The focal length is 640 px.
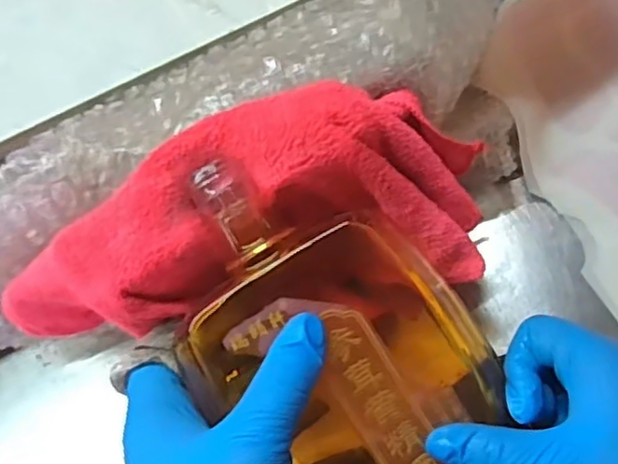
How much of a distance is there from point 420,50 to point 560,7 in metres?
0.148

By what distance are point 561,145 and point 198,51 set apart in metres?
0.213

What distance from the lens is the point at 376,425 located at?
10.05 inches

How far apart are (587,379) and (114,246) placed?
0.635ft

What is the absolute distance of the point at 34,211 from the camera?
30.0 centimetres

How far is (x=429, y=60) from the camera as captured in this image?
302 mm

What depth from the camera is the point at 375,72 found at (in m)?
0.299

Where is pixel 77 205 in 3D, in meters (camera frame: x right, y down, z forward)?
(-0.090, -0.009, 0.297)

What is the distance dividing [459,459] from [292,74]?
17.6 cm

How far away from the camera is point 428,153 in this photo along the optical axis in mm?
290

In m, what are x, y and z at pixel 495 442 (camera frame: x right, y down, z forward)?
(0.073, 0.083, 0.237)

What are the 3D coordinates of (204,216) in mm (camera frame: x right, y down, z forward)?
(-38, -5, 277)

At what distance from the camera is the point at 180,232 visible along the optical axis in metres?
0.272

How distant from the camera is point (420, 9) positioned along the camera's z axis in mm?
301

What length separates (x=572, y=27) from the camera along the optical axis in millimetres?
394

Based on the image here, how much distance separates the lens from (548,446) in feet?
0.748
